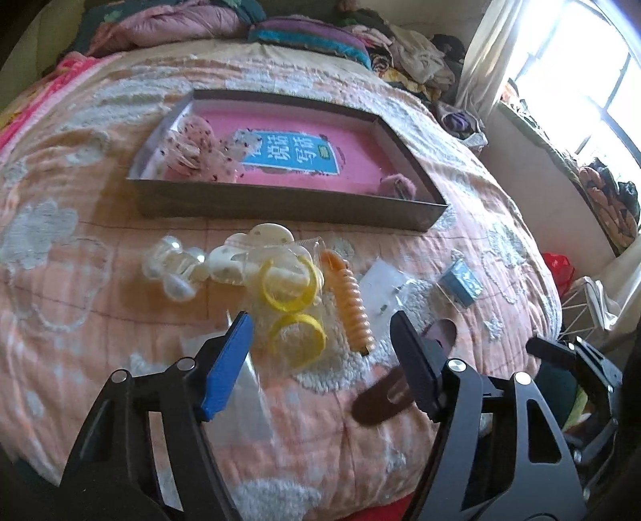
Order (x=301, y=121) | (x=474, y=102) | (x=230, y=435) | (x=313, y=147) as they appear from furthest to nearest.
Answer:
(x=474, y=102) → (x=301, y=121) → (x=313, y=147) → (x=230, y=435)

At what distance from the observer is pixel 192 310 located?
0.143 metres

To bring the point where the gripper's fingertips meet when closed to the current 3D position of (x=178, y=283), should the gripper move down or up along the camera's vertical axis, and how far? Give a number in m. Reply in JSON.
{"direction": "up", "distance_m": 0.019}

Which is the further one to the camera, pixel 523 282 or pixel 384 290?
pixel 523 282

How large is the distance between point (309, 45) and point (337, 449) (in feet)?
4.217

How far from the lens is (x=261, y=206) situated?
0.187m

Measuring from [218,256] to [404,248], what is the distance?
172 mm

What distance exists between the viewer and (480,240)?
29.3cm

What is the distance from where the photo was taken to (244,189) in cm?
16.7

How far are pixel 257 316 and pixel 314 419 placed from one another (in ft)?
0.248

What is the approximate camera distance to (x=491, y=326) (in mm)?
215

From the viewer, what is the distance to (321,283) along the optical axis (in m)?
0.162

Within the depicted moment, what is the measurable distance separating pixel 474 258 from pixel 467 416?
26.7 cm

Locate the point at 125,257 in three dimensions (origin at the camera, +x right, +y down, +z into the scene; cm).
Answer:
(-14.5, 0.2, 14.3)

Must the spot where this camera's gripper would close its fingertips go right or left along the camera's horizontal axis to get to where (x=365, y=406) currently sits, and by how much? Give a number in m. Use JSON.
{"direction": "right", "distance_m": 0.031}

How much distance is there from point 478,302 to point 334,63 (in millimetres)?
990

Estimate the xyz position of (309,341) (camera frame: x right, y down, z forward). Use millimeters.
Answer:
(-7, 54, 148)

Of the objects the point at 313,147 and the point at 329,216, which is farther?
the point at 313,147

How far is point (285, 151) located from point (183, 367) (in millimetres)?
252

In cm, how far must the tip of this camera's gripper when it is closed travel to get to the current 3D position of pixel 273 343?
3.7

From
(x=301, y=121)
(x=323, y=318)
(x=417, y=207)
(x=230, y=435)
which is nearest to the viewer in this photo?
(x=230, y=435)

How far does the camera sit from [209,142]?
20.6 centimetres

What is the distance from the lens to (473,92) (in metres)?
1.256

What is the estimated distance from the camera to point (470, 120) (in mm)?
1239

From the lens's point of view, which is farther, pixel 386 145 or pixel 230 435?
pixel 386 145

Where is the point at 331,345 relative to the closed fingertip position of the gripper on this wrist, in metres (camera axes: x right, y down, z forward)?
(0.008, 0.027, 0.032)

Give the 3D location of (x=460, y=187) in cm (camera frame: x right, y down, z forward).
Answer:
(24.6, -11.8, 36.9)
